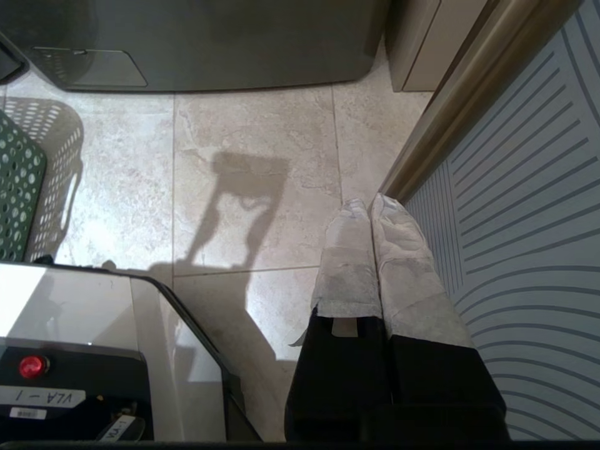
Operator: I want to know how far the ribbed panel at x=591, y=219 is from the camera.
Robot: 18 centimetres or so.
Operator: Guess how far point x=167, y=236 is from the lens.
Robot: 78 centimetres or so.
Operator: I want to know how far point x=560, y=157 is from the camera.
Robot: I'd estimate 20 centimetres.
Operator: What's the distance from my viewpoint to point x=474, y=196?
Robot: About 30 centimetres from the camera.
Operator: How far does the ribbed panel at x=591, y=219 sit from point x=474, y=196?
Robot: Around 12 centimetres, point to point.
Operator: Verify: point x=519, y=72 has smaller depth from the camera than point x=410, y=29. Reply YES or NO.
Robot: YES
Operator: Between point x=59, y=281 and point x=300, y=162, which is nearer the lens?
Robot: Point x=59, y=281 is in front.
